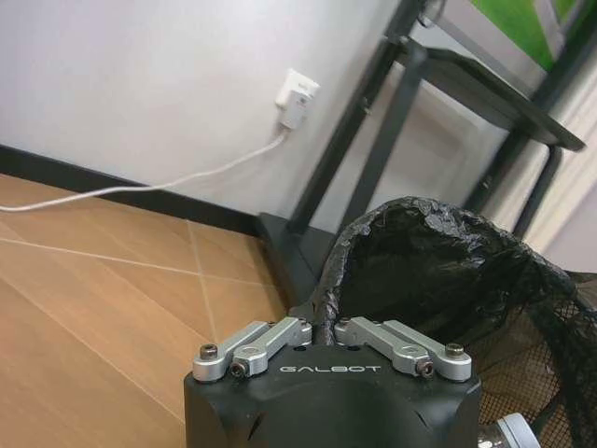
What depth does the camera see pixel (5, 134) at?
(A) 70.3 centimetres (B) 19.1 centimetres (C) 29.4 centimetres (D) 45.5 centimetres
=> A
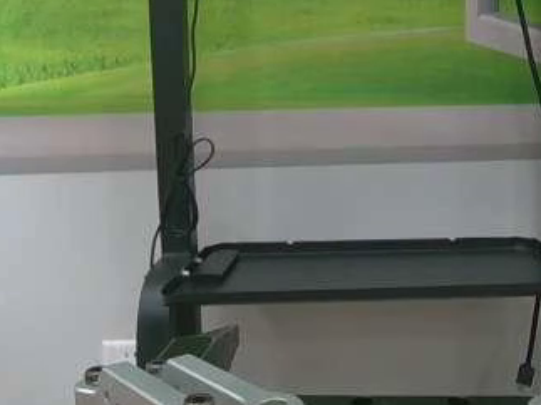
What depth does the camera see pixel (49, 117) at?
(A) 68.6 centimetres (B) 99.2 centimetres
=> B
